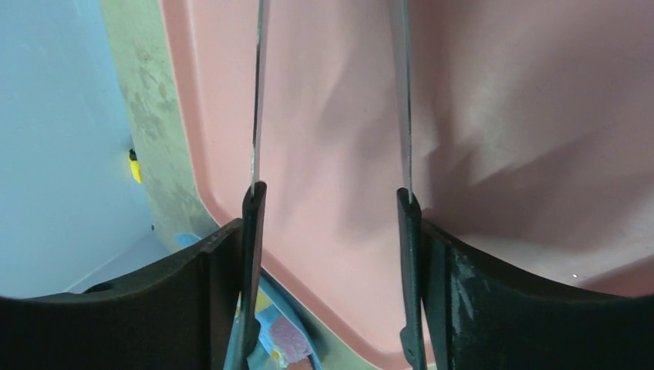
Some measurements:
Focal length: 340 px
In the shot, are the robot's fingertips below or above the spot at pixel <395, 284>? above
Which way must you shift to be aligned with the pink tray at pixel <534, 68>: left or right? right
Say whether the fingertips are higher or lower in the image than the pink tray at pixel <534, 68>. lower
